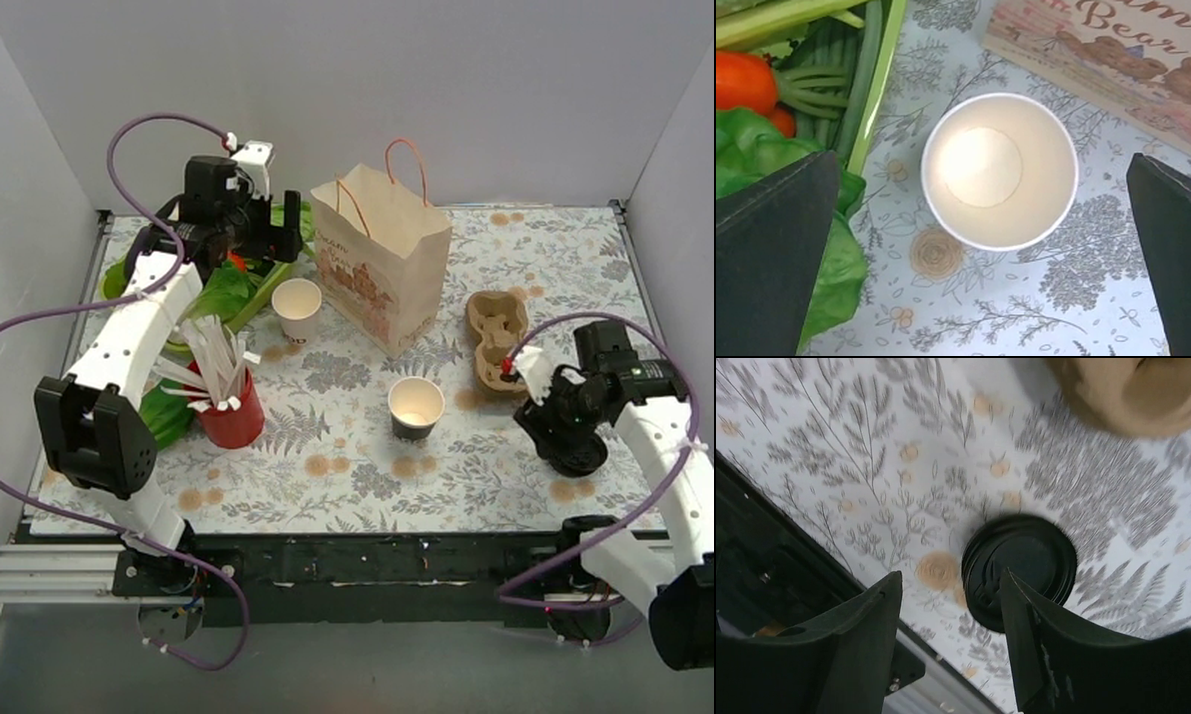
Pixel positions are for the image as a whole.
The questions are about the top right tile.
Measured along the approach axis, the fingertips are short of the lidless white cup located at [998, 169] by 12.9 cm.
